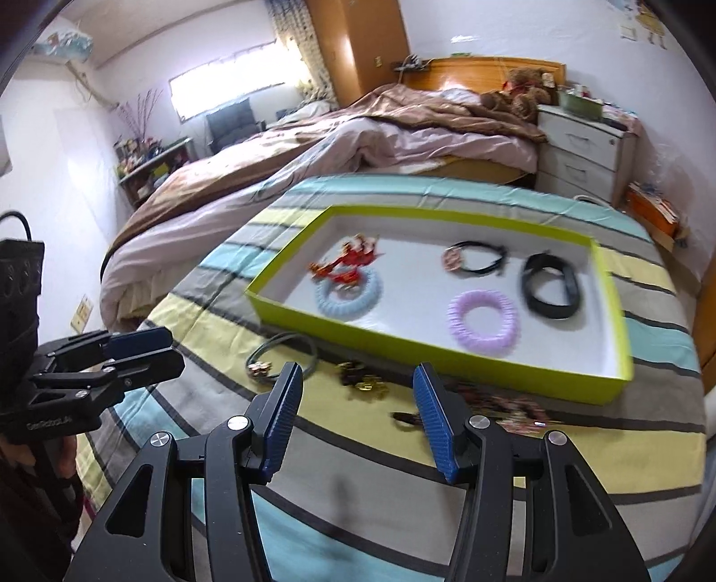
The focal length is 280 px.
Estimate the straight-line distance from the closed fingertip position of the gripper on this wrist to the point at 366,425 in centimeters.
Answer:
4.5

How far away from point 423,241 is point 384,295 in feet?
0.266

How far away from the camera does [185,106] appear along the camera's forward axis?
5.937ft

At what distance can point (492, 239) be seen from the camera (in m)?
0.236

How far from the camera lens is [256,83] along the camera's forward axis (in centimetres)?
199.4

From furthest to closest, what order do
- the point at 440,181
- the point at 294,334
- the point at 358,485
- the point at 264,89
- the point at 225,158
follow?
the point at 264,89 > the point at 225,158 > the point at 440,181 > the point at 294,334 > the point at 358,485

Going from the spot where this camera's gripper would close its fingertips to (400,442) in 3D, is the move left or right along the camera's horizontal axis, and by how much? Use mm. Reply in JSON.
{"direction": "right", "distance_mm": 25}

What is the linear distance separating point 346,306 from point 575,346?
0.179 m

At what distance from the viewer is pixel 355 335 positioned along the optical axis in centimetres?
17.1

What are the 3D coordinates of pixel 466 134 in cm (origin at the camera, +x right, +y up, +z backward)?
(40.7, 60.9, -81.5)

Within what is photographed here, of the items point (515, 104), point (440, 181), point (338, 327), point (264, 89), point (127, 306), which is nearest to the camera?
point (338, 327)

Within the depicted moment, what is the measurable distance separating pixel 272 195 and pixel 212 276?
0.394 meters

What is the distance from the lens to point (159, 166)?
6.056 ft

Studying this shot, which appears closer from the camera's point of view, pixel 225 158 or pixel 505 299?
pixel 505 299

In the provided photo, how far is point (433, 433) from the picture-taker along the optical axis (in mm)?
84

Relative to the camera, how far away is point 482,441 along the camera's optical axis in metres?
0.066

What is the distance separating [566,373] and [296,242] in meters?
0.245

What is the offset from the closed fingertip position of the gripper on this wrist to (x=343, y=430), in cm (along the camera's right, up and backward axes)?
(-0.9, -4.1, -2.3)

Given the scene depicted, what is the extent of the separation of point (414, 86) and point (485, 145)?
61.78 inches

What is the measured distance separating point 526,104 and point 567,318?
1.148 metres

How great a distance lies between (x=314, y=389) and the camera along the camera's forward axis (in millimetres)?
176

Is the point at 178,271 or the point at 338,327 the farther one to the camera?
the point at 178,271

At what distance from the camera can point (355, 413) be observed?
15.9 cm

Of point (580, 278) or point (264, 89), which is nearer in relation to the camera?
point (580, 278)

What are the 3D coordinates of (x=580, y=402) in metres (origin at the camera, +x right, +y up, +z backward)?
(0.143, -0.065, -0.122)

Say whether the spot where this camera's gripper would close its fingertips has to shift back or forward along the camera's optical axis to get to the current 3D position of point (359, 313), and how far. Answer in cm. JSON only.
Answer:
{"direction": "forward", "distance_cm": 8.3}

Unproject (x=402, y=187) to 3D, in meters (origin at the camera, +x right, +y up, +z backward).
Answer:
(0.067, 0.162, -0.369)
